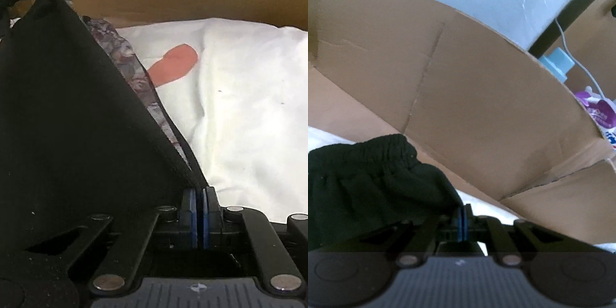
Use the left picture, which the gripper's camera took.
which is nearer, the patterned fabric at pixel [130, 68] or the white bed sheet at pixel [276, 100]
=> That would be the white bed sheet.
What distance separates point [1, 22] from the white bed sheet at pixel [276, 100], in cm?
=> The distance is about 70.0 cm.
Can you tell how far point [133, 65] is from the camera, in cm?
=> It's about 30.8 cm away.
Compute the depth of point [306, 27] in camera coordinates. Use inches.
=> I'd say 10.1 in.
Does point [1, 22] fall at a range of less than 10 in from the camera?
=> no
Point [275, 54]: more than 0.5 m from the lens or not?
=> no
